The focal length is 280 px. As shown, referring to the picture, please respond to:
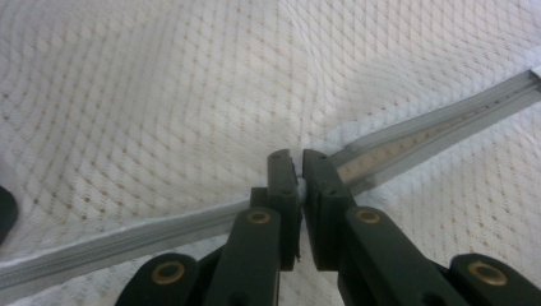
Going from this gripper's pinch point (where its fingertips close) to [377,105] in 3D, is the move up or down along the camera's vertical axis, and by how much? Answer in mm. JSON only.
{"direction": "up", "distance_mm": 28}

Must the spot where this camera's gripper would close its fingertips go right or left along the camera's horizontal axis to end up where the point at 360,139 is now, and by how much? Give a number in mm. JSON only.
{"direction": "right", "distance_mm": 29}

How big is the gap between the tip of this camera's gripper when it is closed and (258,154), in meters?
0.015

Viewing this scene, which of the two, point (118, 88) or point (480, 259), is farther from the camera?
point (118, 88)

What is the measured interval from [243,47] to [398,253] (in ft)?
0.413

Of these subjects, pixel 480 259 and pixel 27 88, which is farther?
pixel 27 88

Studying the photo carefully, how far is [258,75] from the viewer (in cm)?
13.7

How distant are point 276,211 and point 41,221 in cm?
9.1

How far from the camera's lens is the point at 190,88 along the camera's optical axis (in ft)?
0.460

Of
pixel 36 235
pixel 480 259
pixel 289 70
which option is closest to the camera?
pixel 480 259

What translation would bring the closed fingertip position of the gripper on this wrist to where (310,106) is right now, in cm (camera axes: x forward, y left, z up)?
(0.9, -0.9, 2.7)

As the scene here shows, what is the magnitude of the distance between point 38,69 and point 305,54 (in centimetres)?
13.6

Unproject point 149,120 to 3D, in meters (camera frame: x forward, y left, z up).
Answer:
(0.128, 0.056, 0.015)

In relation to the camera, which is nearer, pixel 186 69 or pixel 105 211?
pixel 105 211

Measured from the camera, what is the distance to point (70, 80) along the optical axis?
0.460 ft

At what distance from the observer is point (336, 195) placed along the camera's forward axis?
6.7cm

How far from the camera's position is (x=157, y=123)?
0.128m

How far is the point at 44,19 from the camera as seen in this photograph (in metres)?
0.146

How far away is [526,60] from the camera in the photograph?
0.516 feet

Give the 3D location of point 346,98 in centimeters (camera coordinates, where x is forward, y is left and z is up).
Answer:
(12.6, -3.5, 2.5)

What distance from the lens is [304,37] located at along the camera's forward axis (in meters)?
0.143

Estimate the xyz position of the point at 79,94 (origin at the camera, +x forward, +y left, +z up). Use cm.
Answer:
(13.8, 9.5, 2.9)

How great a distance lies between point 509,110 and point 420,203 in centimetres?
7.1

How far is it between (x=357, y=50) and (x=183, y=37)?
9.1 centimetres

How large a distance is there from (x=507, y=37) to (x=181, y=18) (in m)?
0.186

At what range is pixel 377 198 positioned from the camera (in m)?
0.116

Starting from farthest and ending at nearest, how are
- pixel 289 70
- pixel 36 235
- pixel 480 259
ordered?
pixel 289 70 → pixel 36 235 → pixel 480 259
